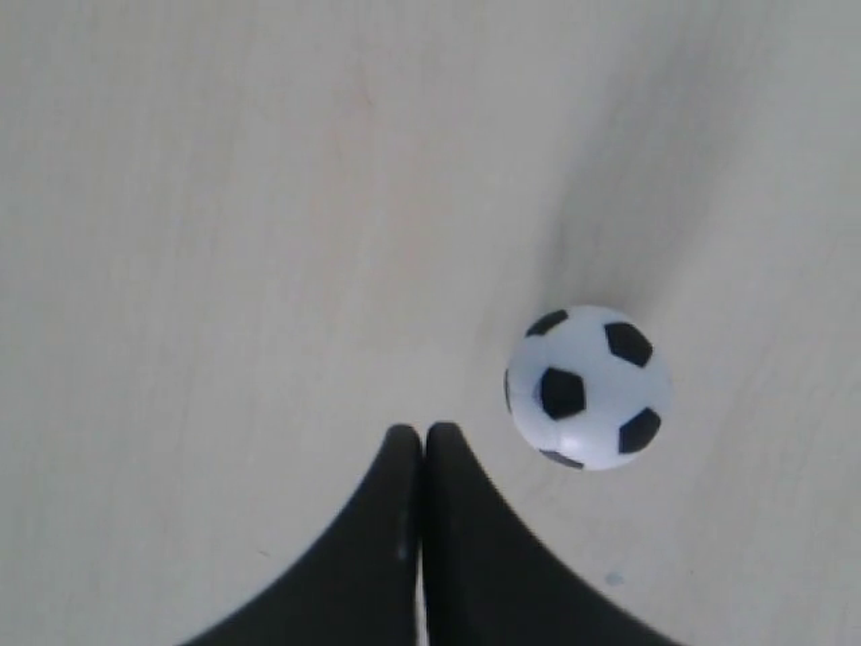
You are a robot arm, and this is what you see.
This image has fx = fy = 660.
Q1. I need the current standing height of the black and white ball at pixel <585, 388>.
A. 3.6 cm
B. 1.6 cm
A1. A. 3.6 cm

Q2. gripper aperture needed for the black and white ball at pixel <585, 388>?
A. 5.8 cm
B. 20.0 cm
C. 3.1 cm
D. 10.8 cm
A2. C. 3.1 cm

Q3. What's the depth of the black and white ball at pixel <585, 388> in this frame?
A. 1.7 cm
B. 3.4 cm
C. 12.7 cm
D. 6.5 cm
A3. C. 12.7 cm

